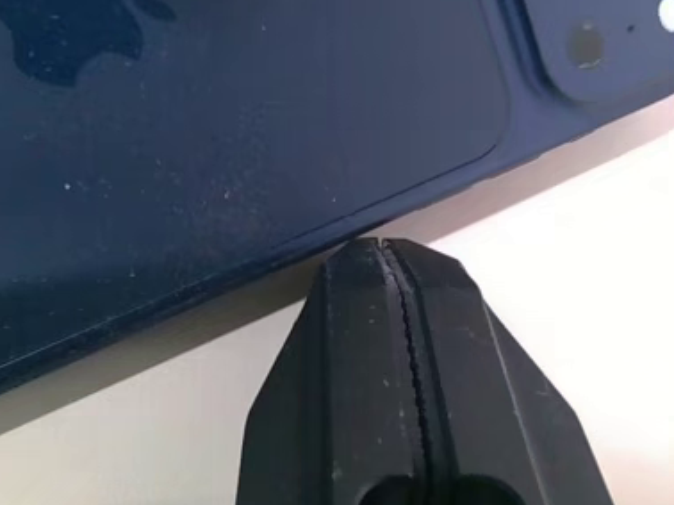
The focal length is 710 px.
Query: Let me know the depth of the point at (535, 27). Use centimetres. Round it. Answer in a sentence.
Result: It's 11cm away.
Query: Work out how far the point at (15, 366) is from the camera's viewpoint. Use centimetres. Round it. Tell me briefly.
Result: About 8cm.
Query: Could you estimate how far the point at (164, 13) is from the camera? Use centimetres. Round it. Tell me briefly.
Result: Maybe 8cm.
Query: Is the point at (289, 129) less than 4.1cm out from the lens? Reply YES or NO.
Result: NO
